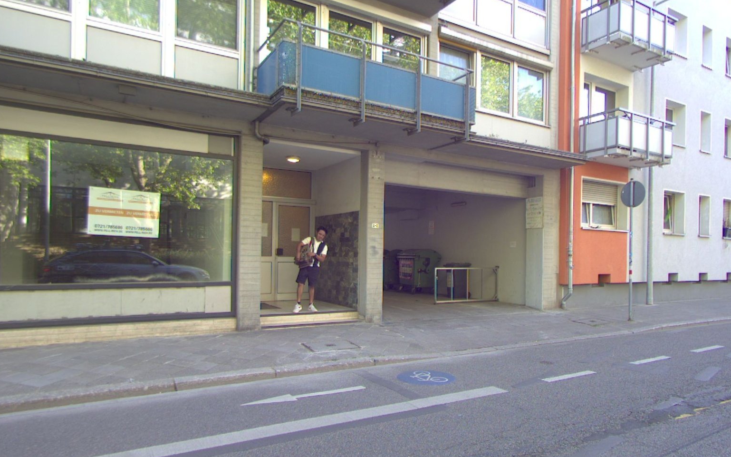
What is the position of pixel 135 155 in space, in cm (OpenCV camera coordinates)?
(-399, -122, 819)

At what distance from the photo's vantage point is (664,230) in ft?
48.7

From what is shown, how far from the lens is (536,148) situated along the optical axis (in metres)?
10.6

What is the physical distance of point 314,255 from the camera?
30.1 feet

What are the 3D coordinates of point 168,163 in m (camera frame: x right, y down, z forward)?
(-3.74, -1.19, 8.96)

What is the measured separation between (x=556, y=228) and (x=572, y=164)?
1.68 meters

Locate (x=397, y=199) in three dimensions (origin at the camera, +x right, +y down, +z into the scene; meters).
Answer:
(1.11, -0.94, 16.13)

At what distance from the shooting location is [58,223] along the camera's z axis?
18.6 metres

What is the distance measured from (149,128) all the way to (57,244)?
14208mm

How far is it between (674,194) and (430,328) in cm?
1143

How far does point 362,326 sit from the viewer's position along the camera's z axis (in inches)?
339

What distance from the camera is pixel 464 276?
13.1 metres

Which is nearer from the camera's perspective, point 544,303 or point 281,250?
point 281,250

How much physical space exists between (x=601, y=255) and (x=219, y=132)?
10.7 meters

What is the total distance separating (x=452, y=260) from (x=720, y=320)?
6.71m

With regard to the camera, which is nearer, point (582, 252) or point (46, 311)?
point (46, 311)

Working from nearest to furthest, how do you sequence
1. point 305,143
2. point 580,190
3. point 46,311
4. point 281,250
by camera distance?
1. point 46,311
2. point 305,143
3. point 281,250
4. point 580,190

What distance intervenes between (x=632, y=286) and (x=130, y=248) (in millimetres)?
19035

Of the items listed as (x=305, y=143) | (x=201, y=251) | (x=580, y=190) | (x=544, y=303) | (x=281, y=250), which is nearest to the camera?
(x=305, y=143)

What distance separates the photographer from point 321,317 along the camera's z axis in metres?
9.14

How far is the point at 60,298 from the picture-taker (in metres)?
6.90

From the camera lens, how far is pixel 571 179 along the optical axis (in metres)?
12.5
